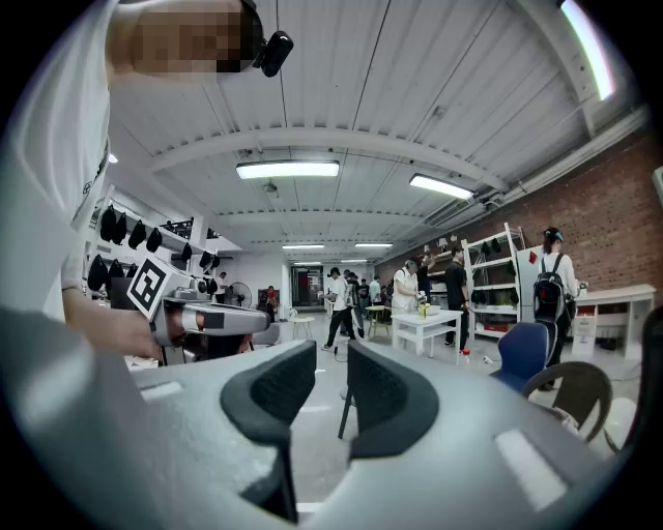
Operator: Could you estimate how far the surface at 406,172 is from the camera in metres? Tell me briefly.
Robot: Somewhere near 2.08 meters.
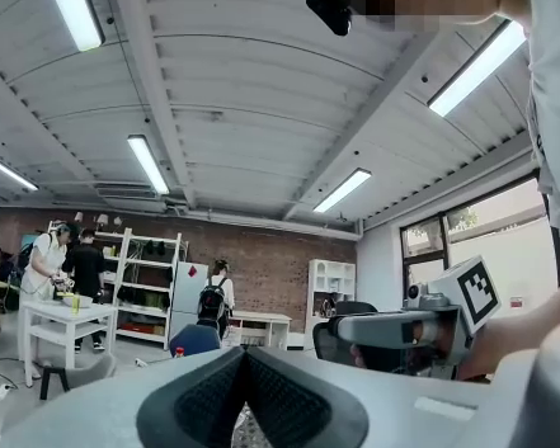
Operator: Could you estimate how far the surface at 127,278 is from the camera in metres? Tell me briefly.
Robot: Somewhere near 2.82 meters.
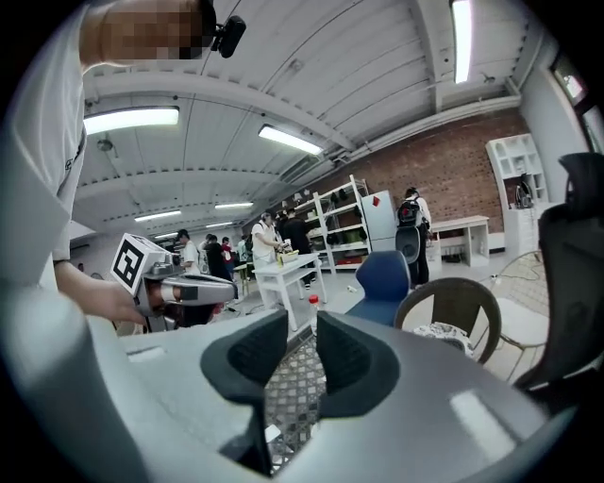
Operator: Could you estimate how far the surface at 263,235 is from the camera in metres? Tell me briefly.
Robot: Somewhere near 2.06 meters.
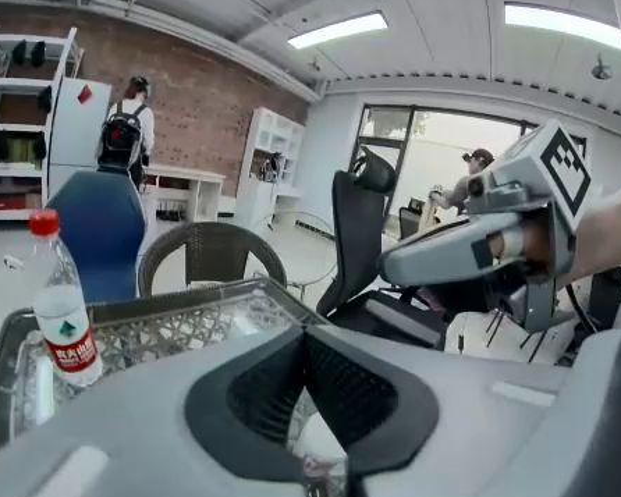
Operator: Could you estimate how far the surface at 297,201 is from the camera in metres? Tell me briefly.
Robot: Somewhere near 4.15 meters.
